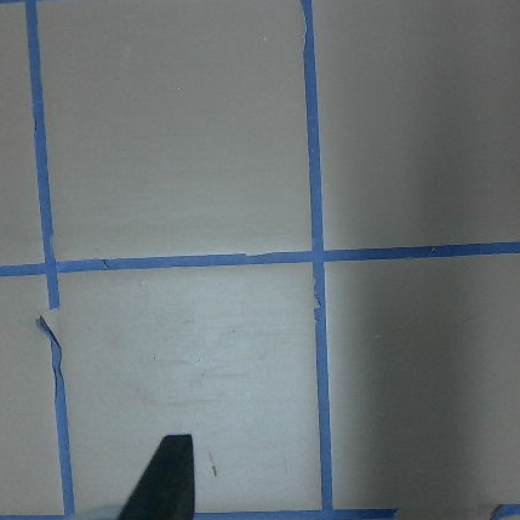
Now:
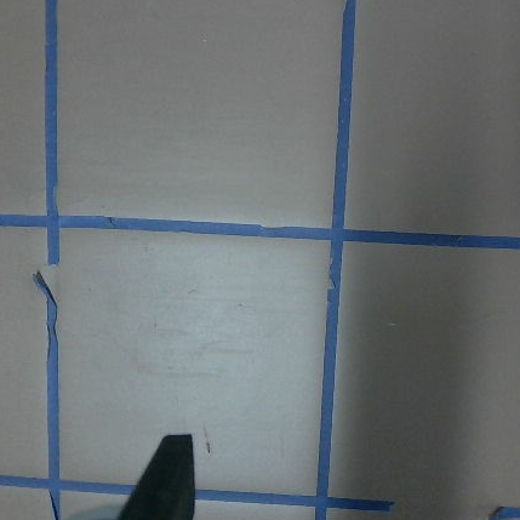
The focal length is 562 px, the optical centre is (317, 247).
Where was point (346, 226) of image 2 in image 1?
[325, 247]
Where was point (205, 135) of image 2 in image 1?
[186, 174]
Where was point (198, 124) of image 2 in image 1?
[179, 165]
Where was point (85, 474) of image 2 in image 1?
[99, 507]
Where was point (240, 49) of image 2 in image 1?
[212, 93]
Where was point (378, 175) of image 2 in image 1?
[351, 197]
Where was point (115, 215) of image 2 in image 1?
[109, 256]
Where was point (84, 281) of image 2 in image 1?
[84, 322]
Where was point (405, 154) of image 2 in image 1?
[374, 175]
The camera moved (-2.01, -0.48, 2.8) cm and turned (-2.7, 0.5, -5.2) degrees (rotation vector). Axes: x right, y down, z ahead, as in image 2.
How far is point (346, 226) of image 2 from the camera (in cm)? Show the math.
Match in image 1: (325, 247)
Lens distortion: small
With the camera's turn undone = (325, 247) rotated by (2.7, -0.5, 5.2) degrees = (321, 221)
Parallax in x = 321 - 346 = -25 px
Pixels from centre = 321 - 317 = 4 px
Depth = (focal length * move right - pixels from centre * move ahead) / parallax = (562 * (-2.01) - 4 * 2.8) / (-25) = (-1129.62 - 11.2) / (-25) = -1140.82 / (-25) = 45.6 cm
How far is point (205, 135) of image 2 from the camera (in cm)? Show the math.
Match in image 1: (186, 174)
Lens distortion: small
With the camera's turn undone = (186, 174) rotated by (2.7, -0.5, 5.2) degrees = (188, 135)
Parallax in x = 188 - 205 = -17 px
Pixels from centre = 188 - 317 = -129 px
Depth = (focal length * move right - pixels from centre * move ahead) / parallax = (562 * (-2.01) - (-129) * 2.8) / (-17) = (-1129.62 - (-361.2)) / (-17) = -768.42 / (-17) = 45.2 cm
